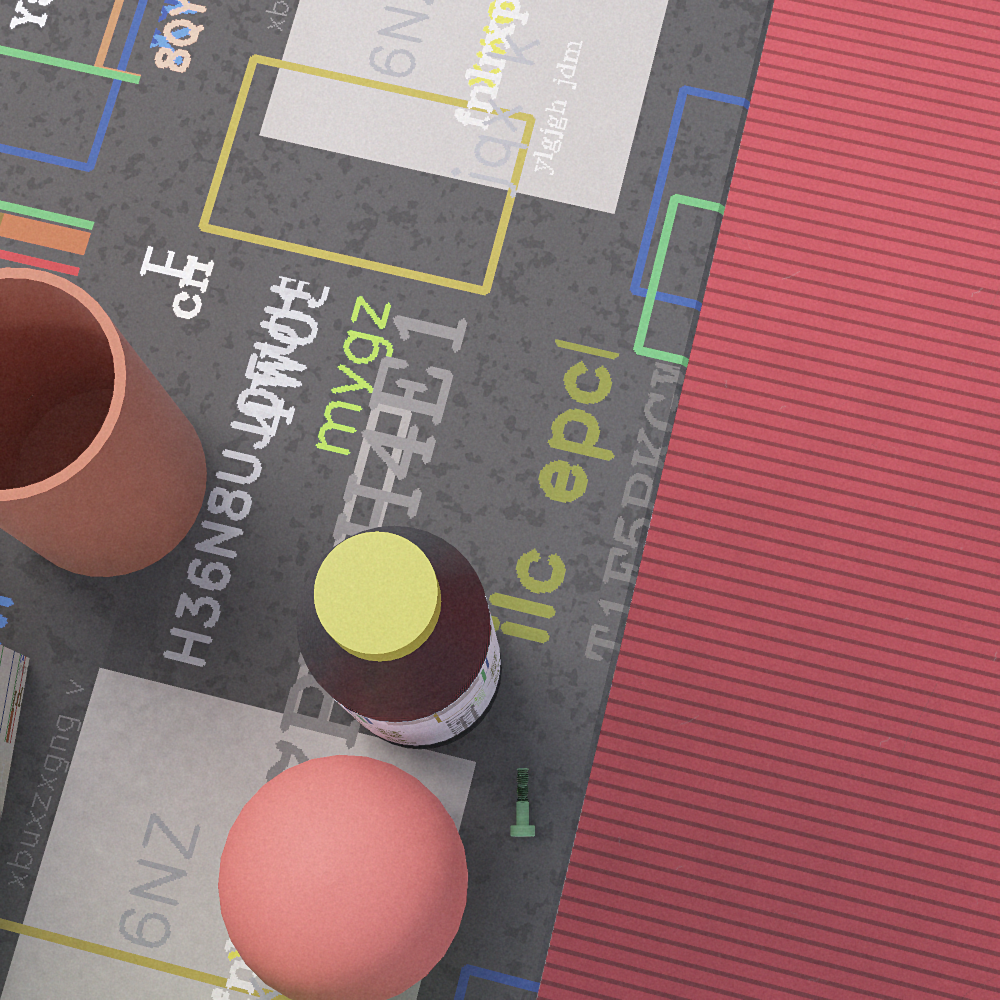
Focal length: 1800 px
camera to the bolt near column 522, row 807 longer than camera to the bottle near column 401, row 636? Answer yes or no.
yes

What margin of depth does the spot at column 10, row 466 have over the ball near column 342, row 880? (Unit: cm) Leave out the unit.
9.4

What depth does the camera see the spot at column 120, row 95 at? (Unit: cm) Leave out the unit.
61.8

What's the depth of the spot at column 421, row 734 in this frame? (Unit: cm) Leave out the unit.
51.9

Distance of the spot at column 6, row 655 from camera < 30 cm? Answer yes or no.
no

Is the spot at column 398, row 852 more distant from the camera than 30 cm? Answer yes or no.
yes

